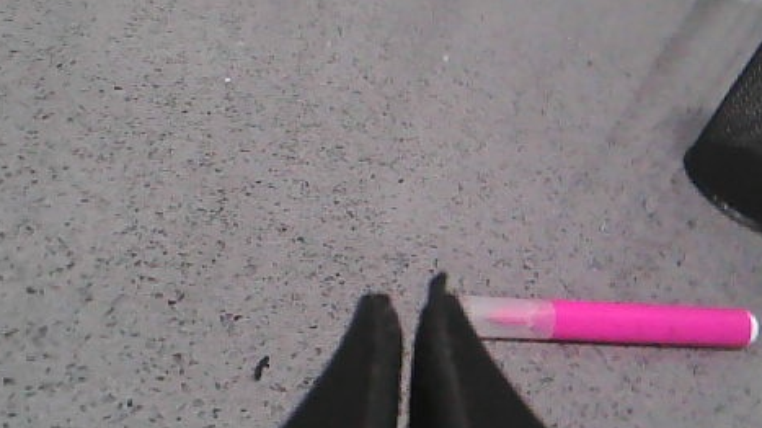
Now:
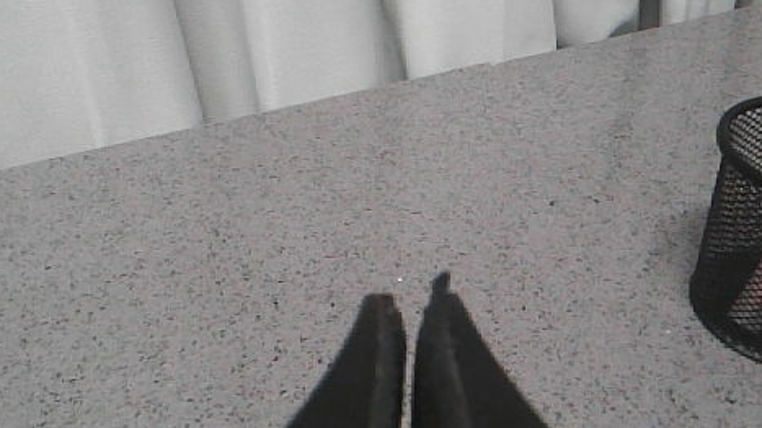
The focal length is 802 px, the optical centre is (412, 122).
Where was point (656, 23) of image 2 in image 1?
[723, 0]
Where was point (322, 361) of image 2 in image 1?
[366, 77]
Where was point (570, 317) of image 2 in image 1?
[579, 132]
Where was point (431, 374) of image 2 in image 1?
on the gripper
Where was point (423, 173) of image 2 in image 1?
[487, 5]
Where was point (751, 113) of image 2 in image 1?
out of view
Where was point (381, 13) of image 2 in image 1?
out of view
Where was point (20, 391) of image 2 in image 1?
out of view
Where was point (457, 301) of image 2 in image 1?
on the gripper
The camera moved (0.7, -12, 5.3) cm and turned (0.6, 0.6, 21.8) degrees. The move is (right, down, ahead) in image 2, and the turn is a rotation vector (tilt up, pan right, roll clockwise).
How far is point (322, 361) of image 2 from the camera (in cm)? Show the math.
Same point in image 1: (366, 77)
Lens distortion: small
Corrected for the turn = (366, 77) rotated by (-0.6, -0.6, -21.8) degrees = (346, 107)
Parallax in y = 107 - 361 = -254 px
Pixels from centre = 107 - 122 = -15 px
Depth = (focal length * move down - pixels from centre * move ahead) / parallax = (802 * (-12) - (-15) * 5.3) / (-254) = (-9624 - (-79.5)) / (-254) = -9544.5 / (-254) = 37.6 cm
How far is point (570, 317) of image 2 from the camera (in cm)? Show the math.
Same point in image 1: (579, 132)
Lens distortion: small
Corrected for the turn = (579, 132) rotated by (-0.6, -0.6, -21.8) degrees = (564, 79)
Parallax in y = 79 - 317 = -238 px
Pixels from centre = 79 - 122 = -43 px
Depth = (focal length * move down - pixels from centre * move ahead) / parallax = (802 * (-12) - (-43) * 5.3) / (-238) = (-9624 - (-227.9)) / (-238) = -9396.1 / (-238) = 39.5 cm
